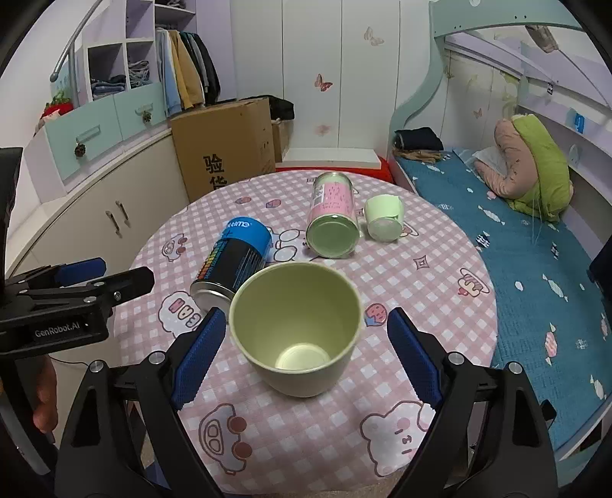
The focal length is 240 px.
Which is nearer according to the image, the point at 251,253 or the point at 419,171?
the point at 251,253

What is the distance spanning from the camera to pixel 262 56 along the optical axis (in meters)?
1.202

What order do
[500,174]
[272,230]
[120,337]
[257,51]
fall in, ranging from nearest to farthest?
[120,337] → [272,230] → [500,174] → [257,51]

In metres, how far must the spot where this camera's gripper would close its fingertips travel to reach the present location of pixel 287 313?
0.059

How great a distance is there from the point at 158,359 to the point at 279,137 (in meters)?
1.446

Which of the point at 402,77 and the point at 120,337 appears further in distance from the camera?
the point at 402,77

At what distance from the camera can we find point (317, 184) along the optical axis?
35.4 cm

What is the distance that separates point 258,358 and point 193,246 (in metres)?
0.246

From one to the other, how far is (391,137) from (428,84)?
1.706 feet

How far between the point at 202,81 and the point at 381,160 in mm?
1352

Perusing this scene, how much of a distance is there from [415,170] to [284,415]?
137.6 cm

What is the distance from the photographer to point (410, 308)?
0.243 metres

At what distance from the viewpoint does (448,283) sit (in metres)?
0.264

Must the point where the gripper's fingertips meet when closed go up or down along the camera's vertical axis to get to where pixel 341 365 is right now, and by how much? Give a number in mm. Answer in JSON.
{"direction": "down", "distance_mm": 29}

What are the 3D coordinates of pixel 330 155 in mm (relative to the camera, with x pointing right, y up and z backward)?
(162, 612, -1495)

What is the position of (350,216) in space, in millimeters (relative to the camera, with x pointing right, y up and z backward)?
(53, 37, -280)

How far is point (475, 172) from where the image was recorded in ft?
4.061

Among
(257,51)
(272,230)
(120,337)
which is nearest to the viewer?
(120,337)

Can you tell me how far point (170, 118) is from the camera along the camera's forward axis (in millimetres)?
1014

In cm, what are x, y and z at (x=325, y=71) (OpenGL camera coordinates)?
(13.0, 118.1, -126.5)

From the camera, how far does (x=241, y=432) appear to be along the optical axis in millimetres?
150

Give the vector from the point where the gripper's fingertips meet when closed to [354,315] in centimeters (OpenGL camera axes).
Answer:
(2.8, -0.5, -0.8)

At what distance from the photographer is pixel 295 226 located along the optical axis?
37.0 cm

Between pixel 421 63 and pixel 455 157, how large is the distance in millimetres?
746

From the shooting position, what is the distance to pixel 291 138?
1.620 meters

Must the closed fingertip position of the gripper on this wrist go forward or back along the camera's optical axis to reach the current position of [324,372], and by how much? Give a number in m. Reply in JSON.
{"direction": "back", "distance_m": 0.020}
